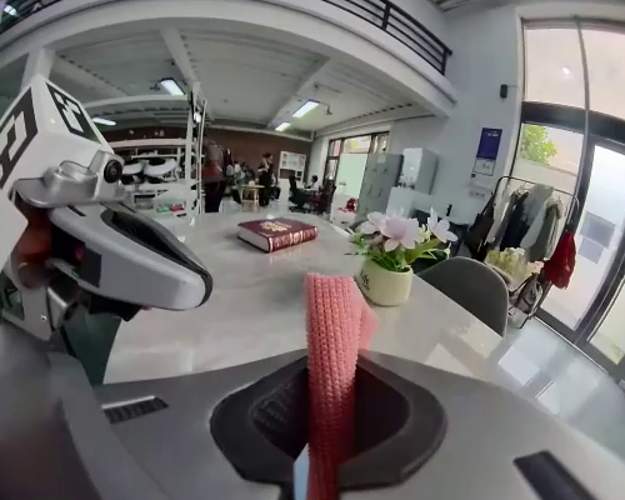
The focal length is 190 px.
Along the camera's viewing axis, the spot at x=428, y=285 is 0.46 metres out.
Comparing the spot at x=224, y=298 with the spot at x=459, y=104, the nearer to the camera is the spot at x=224, y=298.
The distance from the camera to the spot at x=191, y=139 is 1.55 metres.
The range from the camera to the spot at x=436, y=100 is 2.02 metres.
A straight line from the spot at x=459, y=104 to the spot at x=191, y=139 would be 3.69 metres long.
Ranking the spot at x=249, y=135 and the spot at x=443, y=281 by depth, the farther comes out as the spot at x=249, y=135.
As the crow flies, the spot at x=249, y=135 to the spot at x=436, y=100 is 5.12 metres.
